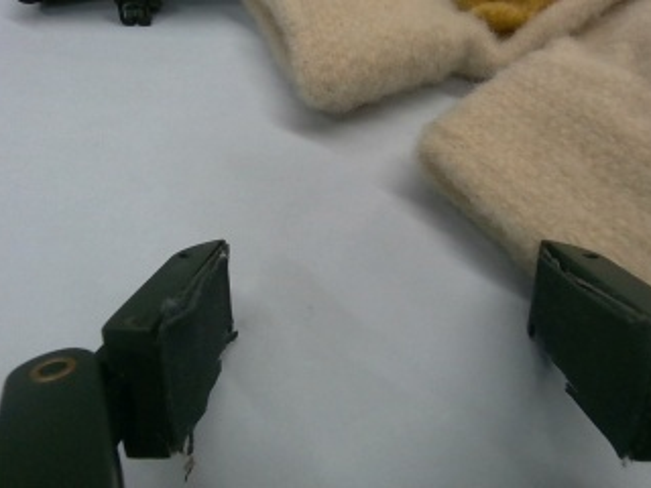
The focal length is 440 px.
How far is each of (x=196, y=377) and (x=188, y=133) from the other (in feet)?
0.28

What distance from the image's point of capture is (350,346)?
4.08 inches

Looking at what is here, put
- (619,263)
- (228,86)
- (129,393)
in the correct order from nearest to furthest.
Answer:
(129,393), (619,263), (228,86)

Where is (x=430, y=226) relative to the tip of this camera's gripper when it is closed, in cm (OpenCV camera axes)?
(1.5, -1.3, 0.5)

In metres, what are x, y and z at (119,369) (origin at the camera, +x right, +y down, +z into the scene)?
(-0.029, 0.018, 0.064)

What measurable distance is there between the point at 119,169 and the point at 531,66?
0.12 m

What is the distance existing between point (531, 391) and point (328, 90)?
0.09m

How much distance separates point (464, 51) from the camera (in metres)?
0.13

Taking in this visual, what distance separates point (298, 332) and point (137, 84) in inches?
3.95

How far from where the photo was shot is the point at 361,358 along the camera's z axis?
0.10 metres

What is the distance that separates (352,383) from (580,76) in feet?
0.31

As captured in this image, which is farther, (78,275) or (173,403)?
(78,275)

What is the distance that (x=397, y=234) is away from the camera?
0.382 feet

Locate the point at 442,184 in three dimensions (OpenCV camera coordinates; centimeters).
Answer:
(3.0, -1.5, 11.2)

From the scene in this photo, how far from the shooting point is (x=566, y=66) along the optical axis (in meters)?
0.11

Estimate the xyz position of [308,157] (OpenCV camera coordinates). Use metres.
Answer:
(-0.005, -0.025, 0.129)

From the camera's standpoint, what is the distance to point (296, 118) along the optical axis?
0.14m

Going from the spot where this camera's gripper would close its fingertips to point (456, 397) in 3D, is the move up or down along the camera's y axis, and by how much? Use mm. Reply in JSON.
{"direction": "down", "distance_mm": 26}

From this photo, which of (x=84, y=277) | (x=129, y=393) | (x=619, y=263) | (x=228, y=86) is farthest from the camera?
(x=228, y=86)

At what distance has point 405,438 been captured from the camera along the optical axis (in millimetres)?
94

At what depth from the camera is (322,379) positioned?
101mm

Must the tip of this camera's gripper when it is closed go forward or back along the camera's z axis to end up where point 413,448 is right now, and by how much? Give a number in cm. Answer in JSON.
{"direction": "back", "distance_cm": 1.8}

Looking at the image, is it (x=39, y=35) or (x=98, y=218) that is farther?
(x=39, y=35)

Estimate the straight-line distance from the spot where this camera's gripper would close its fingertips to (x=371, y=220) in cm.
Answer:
1.6

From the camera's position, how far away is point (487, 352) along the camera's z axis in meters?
0.10

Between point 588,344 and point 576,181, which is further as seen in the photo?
point 576,181
